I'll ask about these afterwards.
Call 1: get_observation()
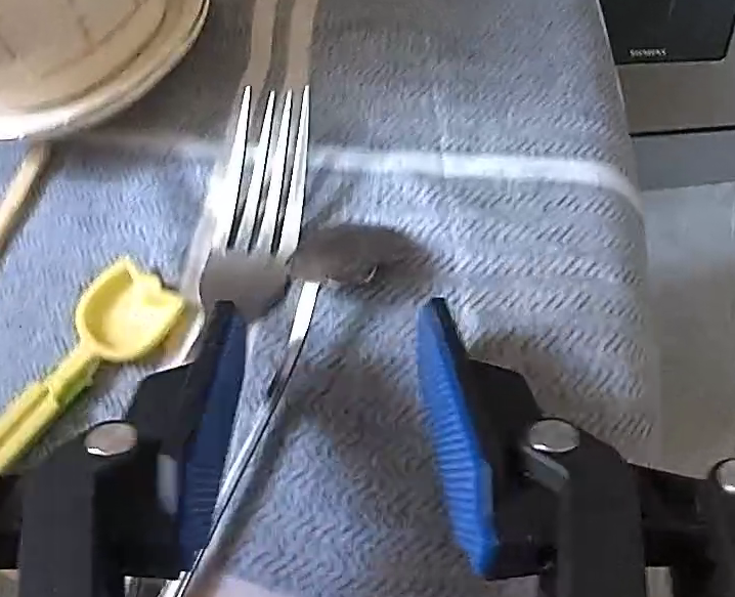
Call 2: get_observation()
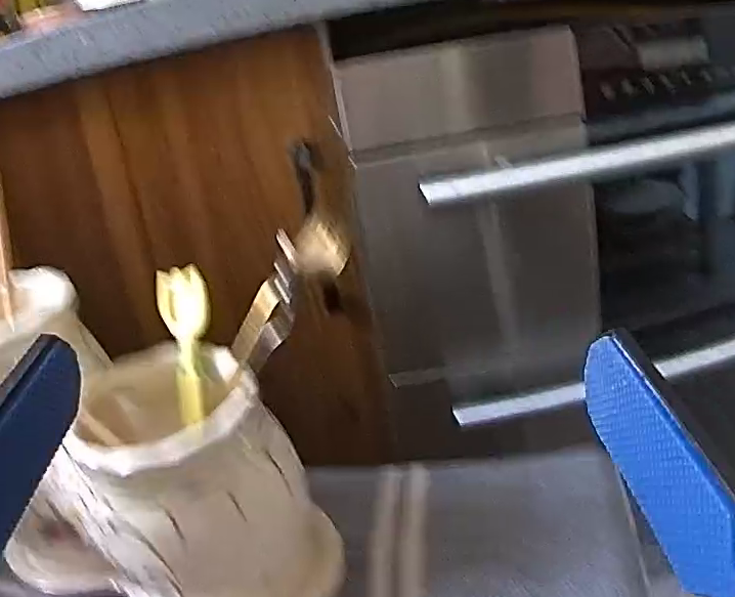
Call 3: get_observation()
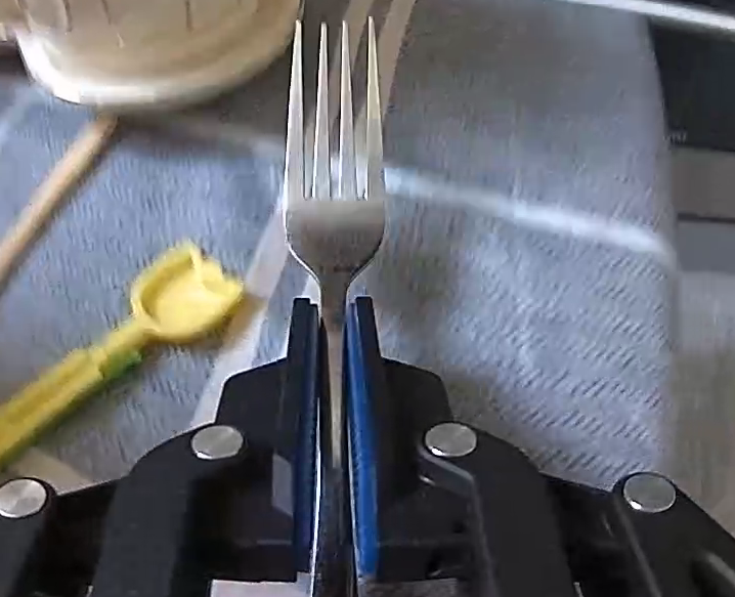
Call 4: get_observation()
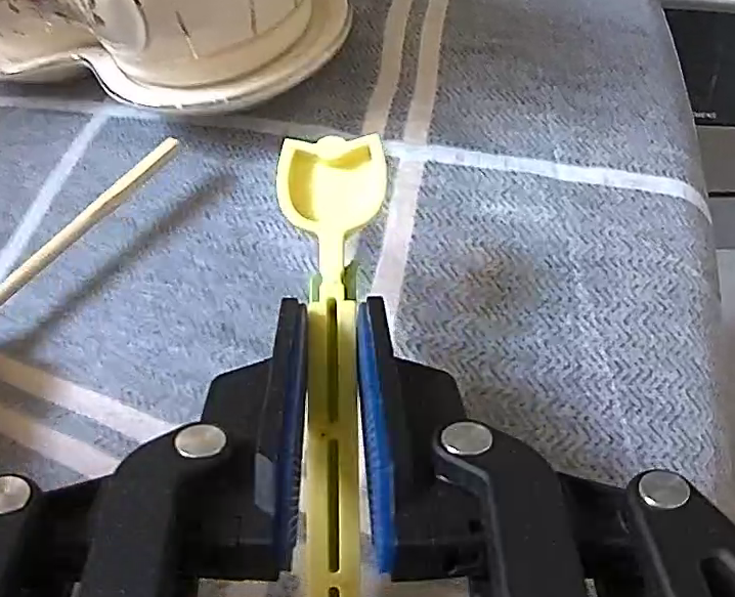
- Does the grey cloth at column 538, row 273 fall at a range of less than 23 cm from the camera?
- Yep.
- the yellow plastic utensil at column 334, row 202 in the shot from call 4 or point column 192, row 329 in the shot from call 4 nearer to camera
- The yellow plastic utensil at column 334, row 202 in the shot from call 4.
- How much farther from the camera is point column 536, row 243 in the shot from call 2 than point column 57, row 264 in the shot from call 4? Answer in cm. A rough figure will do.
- 35 cm.
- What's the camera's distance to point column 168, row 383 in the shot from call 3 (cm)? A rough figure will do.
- Roughly 14 cm.
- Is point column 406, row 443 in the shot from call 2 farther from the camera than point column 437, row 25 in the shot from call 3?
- Yep.
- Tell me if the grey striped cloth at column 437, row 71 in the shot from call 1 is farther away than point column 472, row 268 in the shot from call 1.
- Yep.
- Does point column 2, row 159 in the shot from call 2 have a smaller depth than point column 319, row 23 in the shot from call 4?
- Nope.
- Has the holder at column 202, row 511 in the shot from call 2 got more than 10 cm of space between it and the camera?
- Yep.
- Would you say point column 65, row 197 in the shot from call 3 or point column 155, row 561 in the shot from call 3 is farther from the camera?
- Point column 65, row 197 in the shot from call 3.
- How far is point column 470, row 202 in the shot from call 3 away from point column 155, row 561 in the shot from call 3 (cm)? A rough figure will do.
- Roughly 14 cm.
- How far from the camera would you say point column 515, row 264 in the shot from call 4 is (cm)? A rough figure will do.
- Roughly 17 cm.
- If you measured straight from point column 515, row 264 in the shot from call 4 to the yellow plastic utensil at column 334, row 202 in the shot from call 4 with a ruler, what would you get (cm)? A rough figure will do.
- Roughly 6 cm.
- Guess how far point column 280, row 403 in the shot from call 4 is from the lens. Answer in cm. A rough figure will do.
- Roughly 9 cm.
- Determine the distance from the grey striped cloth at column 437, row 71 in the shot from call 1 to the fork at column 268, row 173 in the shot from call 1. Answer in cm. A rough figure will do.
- Roughly 6 cm.
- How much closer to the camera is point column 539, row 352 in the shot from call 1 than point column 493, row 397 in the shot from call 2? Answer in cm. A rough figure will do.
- 46 cm.
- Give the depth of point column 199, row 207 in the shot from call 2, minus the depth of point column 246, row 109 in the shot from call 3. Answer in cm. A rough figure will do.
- 32 cm.
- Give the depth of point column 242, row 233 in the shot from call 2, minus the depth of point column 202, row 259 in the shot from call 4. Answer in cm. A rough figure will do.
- 34 cm.
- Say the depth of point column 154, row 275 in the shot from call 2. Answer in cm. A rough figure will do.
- Roughly 55 cm.
